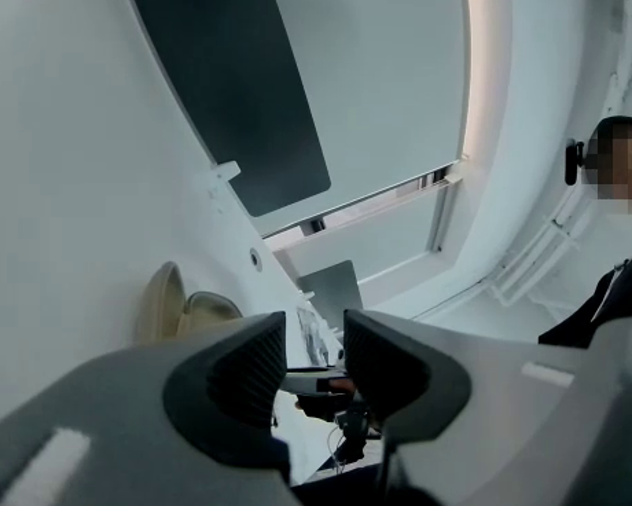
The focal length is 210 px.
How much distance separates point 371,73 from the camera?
0.459m

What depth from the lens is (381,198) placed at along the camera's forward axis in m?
1.036

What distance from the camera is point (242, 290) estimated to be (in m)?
0.399

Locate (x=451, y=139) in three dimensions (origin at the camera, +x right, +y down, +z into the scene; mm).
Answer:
(605, -480, 721)

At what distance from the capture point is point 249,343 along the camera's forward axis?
0.277 ft

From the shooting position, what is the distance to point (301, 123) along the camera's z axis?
38.0 cm

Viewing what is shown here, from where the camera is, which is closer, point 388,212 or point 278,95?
point 278,95

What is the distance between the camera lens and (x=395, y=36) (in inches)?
14.75

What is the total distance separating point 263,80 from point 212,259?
0.342 meters

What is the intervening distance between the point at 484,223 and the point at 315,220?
1.063m

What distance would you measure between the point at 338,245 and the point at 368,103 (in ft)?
2.286

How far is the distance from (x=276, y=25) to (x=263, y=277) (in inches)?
21.81

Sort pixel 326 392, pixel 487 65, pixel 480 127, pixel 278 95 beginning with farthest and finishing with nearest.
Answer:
1. pixel 480 127
2. pixel 487 65
3. pixel 278 95
4. pixel 326 392

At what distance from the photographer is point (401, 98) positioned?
539 mm

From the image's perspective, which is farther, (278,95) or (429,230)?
(429,230)

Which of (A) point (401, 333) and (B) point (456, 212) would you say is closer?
(A) point (401, 333)

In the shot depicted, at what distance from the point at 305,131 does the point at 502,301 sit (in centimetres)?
302.1

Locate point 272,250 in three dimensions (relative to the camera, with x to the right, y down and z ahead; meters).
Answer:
(-0.211, -0.007, 1.002)

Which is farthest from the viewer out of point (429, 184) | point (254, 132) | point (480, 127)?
point (429, 184)

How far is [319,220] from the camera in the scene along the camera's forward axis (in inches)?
40.78

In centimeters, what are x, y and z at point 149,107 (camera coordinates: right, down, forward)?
(-26.2, -21.0, 21.7)

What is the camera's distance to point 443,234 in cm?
134.4

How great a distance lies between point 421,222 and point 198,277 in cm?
121.5
